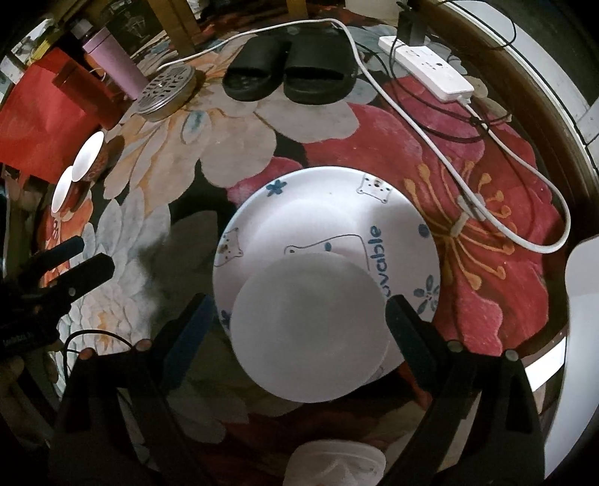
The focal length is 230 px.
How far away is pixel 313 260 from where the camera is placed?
0.497 ft

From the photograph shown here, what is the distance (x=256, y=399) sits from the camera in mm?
196

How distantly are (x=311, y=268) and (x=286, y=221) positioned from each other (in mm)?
68

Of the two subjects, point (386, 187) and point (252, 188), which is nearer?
point (386, 187)

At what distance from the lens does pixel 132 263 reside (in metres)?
0.267

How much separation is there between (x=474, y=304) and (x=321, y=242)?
0.189m

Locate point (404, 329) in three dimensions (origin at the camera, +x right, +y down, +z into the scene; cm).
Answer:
(4.8, 4.0, 8.8)

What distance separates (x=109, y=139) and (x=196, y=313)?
524mm

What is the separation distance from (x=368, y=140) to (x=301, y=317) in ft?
0.734

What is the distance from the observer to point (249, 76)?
29.1cm

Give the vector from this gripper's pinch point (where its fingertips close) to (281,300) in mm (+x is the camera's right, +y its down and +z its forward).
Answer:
(-10, 4, 18)

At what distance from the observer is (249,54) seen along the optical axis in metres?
0.271

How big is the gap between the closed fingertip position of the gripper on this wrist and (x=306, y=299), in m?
0.019

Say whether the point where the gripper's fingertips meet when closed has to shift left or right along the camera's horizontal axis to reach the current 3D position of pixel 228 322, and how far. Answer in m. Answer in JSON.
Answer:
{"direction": "left", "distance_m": 0.055}

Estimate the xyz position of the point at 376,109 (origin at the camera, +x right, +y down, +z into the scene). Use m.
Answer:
(0.110, -0.177, 0.267)

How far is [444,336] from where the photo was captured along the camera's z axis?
0.625 feet

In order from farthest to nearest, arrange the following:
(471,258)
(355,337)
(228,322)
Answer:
(471,258) → (228,322) → (355,337)

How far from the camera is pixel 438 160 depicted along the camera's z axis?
238mm

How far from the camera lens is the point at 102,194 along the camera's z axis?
31.4 cm

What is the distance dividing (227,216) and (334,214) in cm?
12.5

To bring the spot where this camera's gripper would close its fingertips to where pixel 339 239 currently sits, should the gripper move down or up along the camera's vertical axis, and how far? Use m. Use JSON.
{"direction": "up", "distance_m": 0.036}

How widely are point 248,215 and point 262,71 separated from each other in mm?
245

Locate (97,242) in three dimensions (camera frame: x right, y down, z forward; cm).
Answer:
(-34.5, 0.6, 29.0)

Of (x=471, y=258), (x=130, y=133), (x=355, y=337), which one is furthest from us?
(x=130, y=133)

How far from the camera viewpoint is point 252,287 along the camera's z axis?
149mm

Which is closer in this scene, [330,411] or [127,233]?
[330,411]

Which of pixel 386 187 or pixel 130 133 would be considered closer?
pixel 386 187
